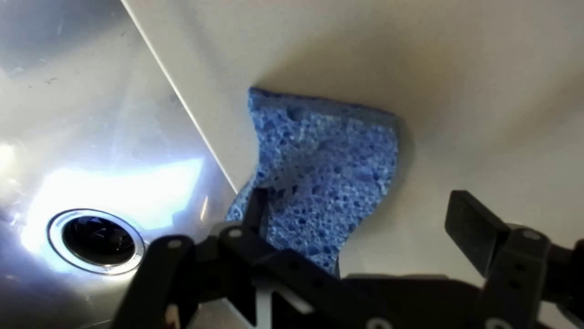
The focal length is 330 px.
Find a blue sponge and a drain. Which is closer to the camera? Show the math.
Blue sponge: at (337, 178), depth ~ 15.9 cm
Drain: at (137, 249), depth ~ 44.3 cm
Comparison: 15.9 < 44.3
Closer: blue sponge
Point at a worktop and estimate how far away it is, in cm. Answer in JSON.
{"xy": [492, 114], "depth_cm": 15.8}
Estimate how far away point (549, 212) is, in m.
0.193
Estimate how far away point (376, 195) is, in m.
0.161
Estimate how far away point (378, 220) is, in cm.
19.1
